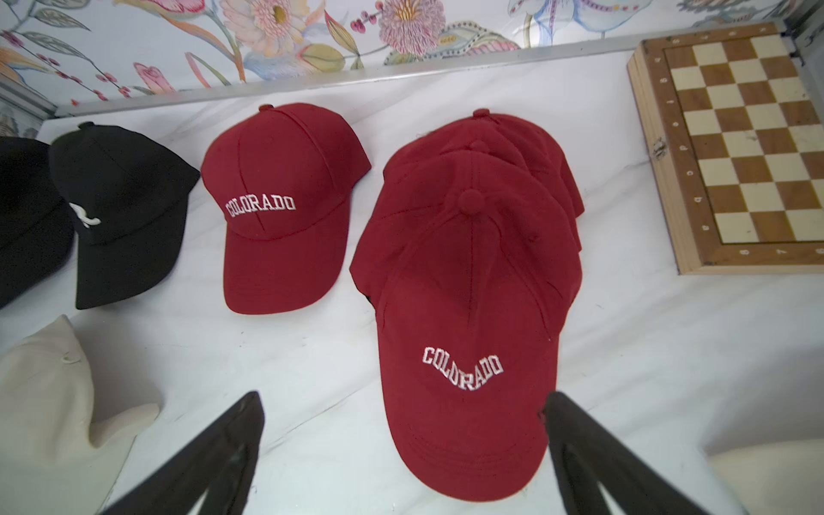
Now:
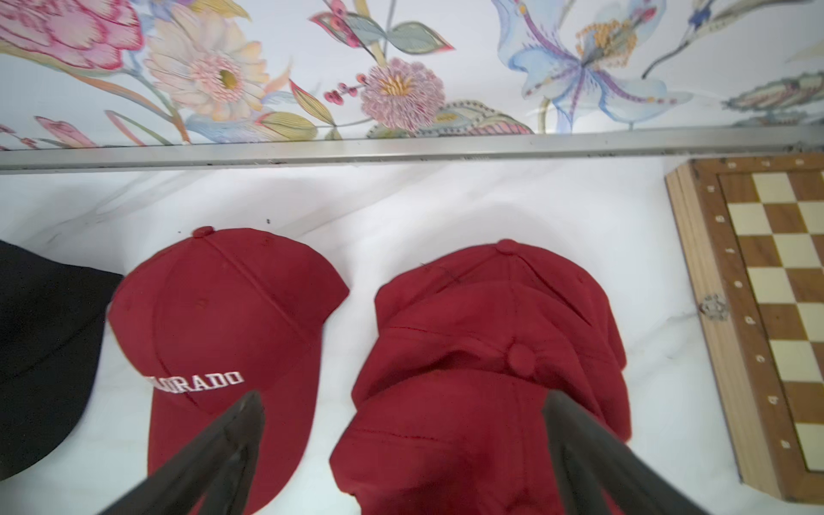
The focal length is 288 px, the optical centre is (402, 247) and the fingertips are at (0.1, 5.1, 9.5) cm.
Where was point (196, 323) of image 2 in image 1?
[267, 152]
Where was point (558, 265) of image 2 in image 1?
[521, 123]
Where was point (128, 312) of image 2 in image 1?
[220, 152]
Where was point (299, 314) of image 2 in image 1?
[335, 168]
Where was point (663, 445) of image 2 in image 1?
[616, 254]
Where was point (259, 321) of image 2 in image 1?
[308, 160]
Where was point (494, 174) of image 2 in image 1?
[486, 76]
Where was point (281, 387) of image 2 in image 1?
[320, 228]
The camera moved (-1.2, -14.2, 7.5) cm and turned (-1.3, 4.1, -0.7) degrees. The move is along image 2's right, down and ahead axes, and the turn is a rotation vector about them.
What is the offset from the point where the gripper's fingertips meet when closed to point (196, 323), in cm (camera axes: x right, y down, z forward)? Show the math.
In image 1: (267, 152)
Lens distortion: small, but non-square pixels can throw off triangulation
Estimated depth ≈ 19.2 cm
Right of the camera ≈ -13.7 cm
Down from the camera ≈ 4.8 cm
From the fingertips = (right, down, depth) - fingertips = (-13.7, 4.8, 19.2) - (0.1, 5.1, 9.5) = (-13.8, -0.3, 9.7) cm
Between the fingers? no
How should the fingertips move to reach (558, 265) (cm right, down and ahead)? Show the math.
In image 1: (521, 123)
Lens distortion: small, but non-square pixels can throw off triangulation
Estimated depth ≈ 20.1 cm
Right of the camera = (x - centre x) × depth / focal length = (558 - 402) × 20.1 / 288 = 10.9 cm
Down from the camera = (y - centre y) × depth / focal length = (265 - 247) × 20.1 / 288 = 1.3 cm
From the fingertips = (right, down, depth) - fingertips = (10.9, 1.3, 20.1) - (0.1, 5.1, 9.5) = (10.8, -3.8, 10.6) cm
Between the fingers? no
